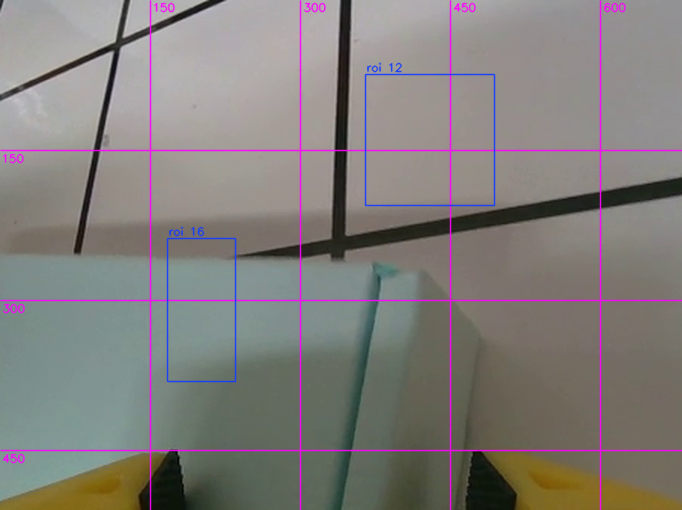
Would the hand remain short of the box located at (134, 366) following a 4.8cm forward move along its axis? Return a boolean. False
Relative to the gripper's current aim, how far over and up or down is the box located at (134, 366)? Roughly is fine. Shift it 4cm to the left and 0cm up.
